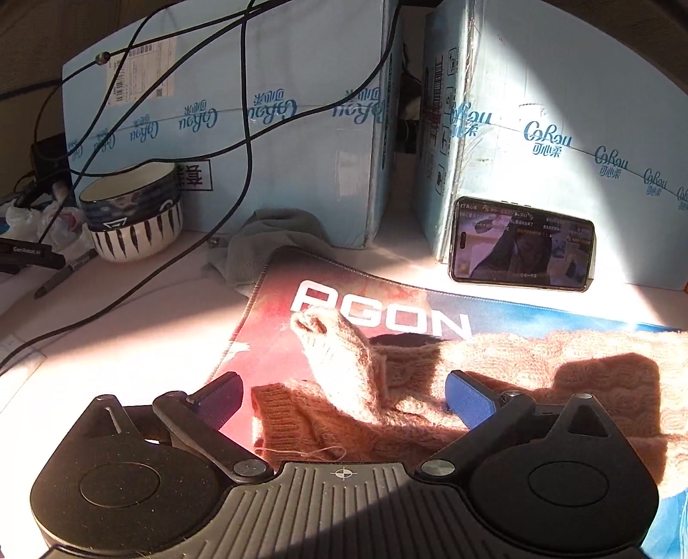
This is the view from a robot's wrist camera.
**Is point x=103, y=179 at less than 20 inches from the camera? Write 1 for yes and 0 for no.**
1

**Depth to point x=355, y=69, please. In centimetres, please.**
about 21.9 centimetres

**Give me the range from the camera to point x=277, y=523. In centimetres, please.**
about 4.5 centimetres

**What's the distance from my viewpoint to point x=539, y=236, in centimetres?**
about 25.8 centimetres

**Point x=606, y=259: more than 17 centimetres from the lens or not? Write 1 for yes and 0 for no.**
1

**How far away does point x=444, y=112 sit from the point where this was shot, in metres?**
about 0.258 metres

